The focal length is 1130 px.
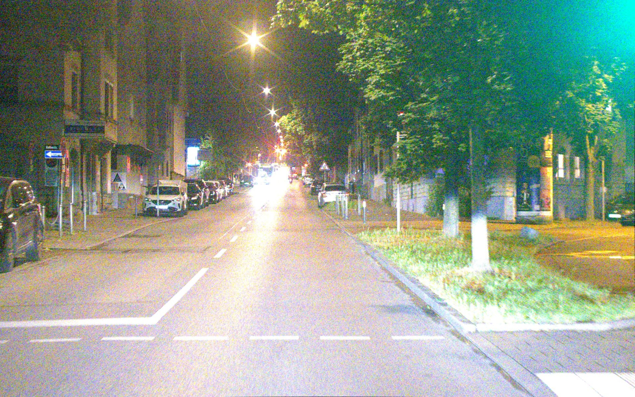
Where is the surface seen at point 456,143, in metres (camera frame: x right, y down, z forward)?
(3.13, -1.12, 25.14)

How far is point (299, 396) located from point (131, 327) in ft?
13.9

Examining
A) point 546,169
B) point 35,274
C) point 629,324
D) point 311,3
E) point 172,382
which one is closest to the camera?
point 172,382

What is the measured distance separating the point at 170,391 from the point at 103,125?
38.2 meters

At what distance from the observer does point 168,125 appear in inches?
3026

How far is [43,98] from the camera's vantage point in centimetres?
4529

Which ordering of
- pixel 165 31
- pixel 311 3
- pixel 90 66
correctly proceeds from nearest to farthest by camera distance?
pixel 311 3 < pixel 90 66 < pixel 165 31

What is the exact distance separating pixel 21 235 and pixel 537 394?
45.5ft

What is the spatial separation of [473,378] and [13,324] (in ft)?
18.8

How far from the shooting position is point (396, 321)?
12561 mm

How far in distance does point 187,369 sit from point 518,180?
41.6m

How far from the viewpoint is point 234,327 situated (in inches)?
465

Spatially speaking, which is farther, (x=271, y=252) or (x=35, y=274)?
(x=271, y=252)

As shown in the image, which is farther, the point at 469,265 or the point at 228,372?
the point at 469,265

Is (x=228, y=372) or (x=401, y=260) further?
(x=401, y=260)

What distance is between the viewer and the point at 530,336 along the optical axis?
35.4 ft

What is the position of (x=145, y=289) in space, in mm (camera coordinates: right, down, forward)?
(-2441, 1348, 16239)

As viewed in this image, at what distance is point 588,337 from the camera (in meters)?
10.7

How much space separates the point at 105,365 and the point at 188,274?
9.59 m

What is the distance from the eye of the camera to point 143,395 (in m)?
8.21

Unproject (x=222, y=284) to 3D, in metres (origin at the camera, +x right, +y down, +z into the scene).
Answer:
(-1.39, 1.33, 16.92)

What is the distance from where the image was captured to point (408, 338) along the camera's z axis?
11.1 m

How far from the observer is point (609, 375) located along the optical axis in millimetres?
8625
